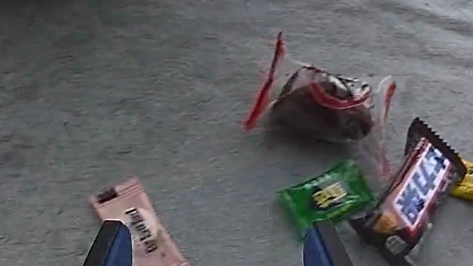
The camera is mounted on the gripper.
Query: Moving your eyes upward from the bottom of the picture, which do you hit first: the pink sachet near 158,262 or the green candy packet near 339,192?
[a] the pink sachet
[b] the green candy packet
Result: a
Query: Which is horizontally closer to the image's left edge, the pink sachet near 158,262 or the green candy packet near 339,192?
[a] the pink sachet
[b] the green candy packet
Result: a
Query: Would pulling the green candy packet near 339,192 toward the pink sachet near 158,262 mean dragging it to the right in the image?
[a] no
[b] yes
Result: a
Query: If the picture were mirrored top-to-bottom, would the green candy packet near 339,192 then sit nearer the top edge than the pink sachet near 158,262?
[a] yes
[b] no
Result: b
